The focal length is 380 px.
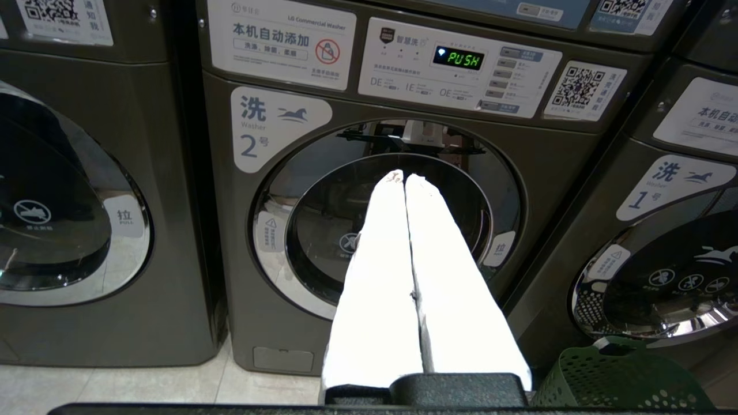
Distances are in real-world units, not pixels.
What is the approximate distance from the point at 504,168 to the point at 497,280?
0.320 m

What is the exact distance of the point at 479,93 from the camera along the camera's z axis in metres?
0.556

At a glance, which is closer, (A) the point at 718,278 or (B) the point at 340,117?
(B) the point at 340,117

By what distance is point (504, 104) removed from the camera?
0.571 m

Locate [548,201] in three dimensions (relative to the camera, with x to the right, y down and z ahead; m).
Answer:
(0.343, -0.018, 0.726)

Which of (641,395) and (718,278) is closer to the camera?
(718,278)

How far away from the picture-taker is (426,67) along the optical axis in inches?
20.64

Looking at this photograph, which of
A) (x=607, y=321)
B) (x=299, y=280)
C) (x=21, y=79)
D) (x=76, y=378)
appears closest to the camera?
(x=21, y=79)

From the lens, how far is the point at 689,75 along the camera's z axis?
1.853 feet

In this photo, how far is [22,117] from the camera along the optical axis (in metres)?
0.560

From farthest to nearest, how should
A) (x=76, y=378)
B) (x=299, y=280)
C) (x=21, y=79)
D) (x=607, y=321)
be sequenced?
(x=76, y=378) > (x=607, y=321) > (x=299, y=280) > (x=21, y=79)

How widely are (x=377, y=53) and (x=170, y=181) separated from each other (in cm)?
42.2

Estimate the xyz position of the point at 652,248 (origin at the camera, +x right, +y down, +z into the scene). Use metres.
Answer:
(0.589, 0.078, 0.780)

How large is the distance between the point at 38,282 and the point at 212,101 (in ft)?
1.908

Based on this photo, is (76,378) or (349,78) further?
(76,378)

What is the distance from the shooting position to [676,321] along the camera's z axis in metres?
0.930

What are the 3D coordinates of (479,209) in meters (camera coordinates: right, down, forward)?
(0.213, -0.002, 0.729)

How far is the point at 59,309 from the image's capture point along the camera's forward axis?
835mm

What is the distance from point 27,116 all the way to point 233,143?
0.969 ft

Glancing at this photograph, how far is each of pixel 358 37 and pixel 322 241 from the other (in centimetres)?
40.0

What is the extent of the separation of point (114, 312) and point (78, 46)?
60.8 cm

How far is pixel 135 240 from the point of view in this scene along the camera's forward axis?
72.3 centimetres

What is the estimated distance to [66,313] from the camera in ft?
2.787
